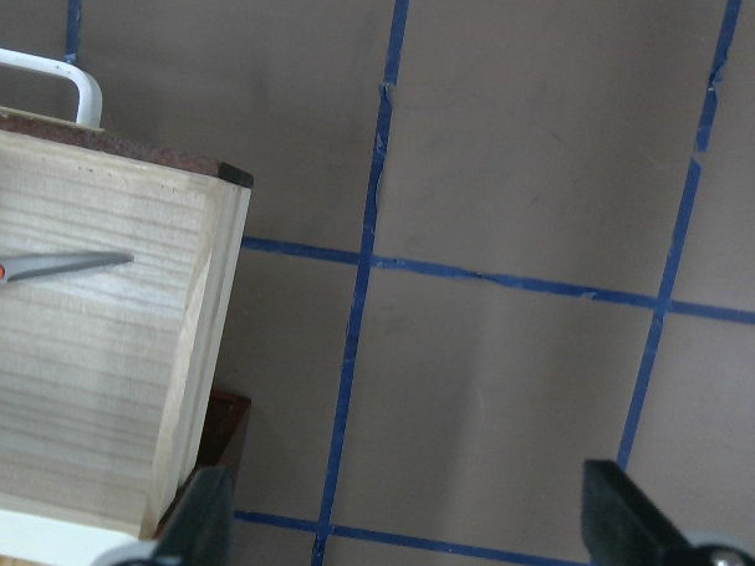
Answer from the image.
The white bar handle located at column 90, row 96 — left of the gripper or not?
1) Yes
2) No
1)

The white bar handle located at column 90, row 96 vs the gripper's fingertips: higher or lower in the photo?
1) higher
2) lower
1)

